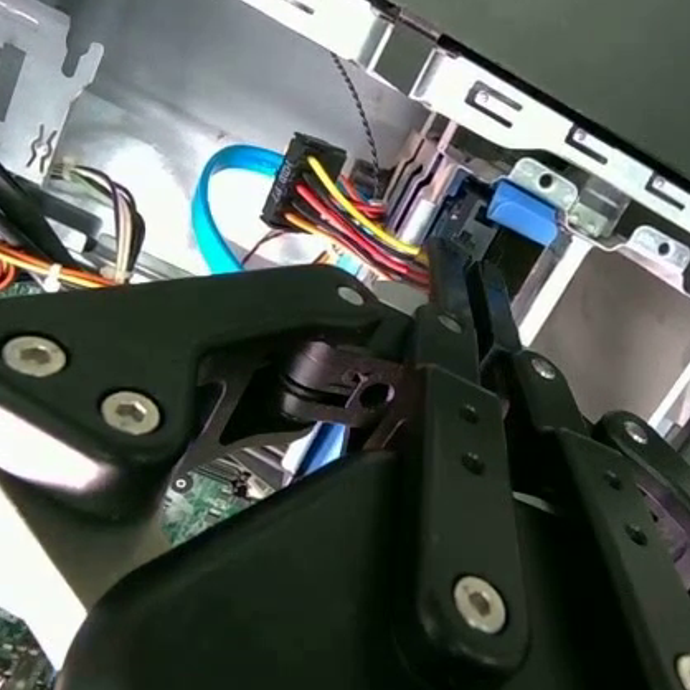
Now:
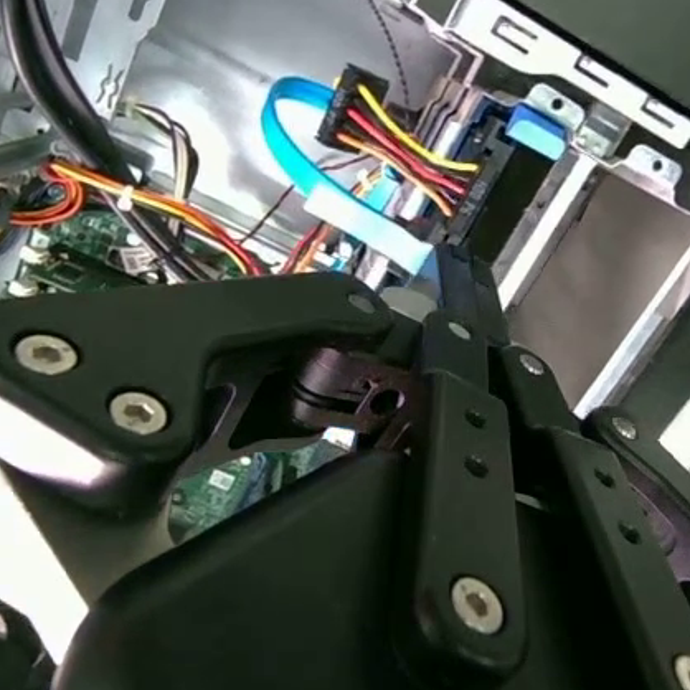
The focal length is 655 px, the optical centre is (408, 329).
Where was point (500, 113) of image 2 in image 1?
[480, 187]
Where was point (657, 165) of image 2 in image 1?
[664, 248]
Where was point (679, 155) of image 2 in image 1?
[689, 239]
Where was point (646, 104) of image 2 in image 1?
[651, 183]
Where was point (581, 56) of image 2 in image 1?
[574, 129]
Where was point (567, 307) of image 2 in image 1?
hidden
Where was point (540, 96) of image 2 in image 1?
[526, 172]
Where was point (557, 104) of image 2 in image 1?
[545, 181]
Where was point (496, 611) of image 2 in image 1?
on the gripper
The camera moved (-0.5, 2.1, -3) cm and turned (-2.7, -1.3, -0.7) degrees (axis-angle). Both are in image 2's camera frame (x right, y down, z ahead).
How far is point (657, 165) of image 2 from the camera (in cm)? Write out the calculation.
Match in image 1: (664, 248)
Lens distortion: small
Corrected for the turn = (664, 248) rotated by (2.7, 1.3, 0.7) degrees = (684, 219)
Parallax in y = 219 - 165 = 54 px
Pixels from centre = 219 - 329 = -110 px
Depth = (focal length × move down - pixels from centre × move ahead) / parallax = (655 × 2.1 - (-110) × (-3)) / 54 = (1375.5 - 330) / 54 = 1045.5 / 54 = 19.4 cm
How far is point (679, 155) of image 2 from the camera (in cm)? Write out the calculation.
Match in image 1: (689, 239)
Lens distortion: small
Corrected for the turn = (689, 239) rotated by (2.7, 1.3, 0.7) degrees = (710, 210)
Parallax in y = 210 - 155 = 55 px
Pixels from centre = 210 - 329 = -119 px
Depth = (focal length × move down - pixels from centre × move ahead) / parallax = (655 × 2.1 - (-119) × (-3)) / 55 = (1375.5 - 357) / 55 = 1018.5 / 55 = 18.5 cm
